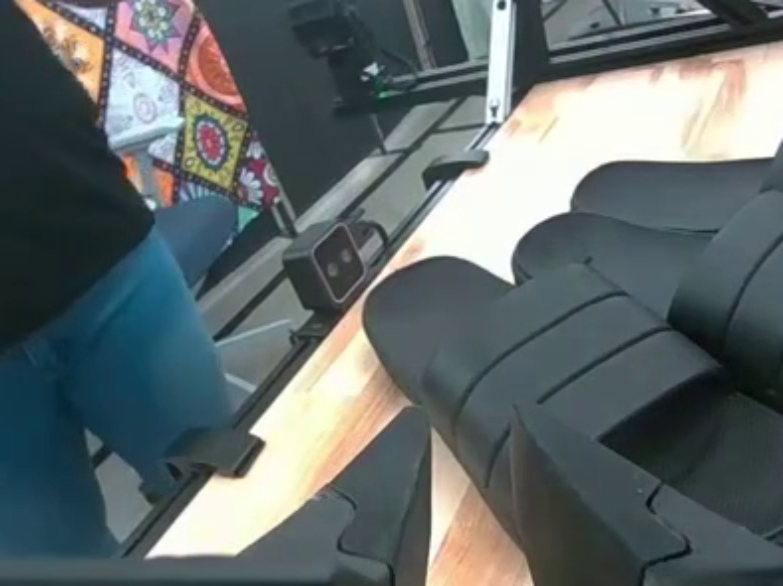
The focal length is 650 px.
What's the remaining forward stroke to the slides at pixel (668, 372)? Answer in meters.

0.112 meters

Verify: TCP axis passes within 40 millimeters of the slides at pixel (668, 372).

No

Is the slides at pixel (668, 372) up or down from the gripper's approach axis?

Down

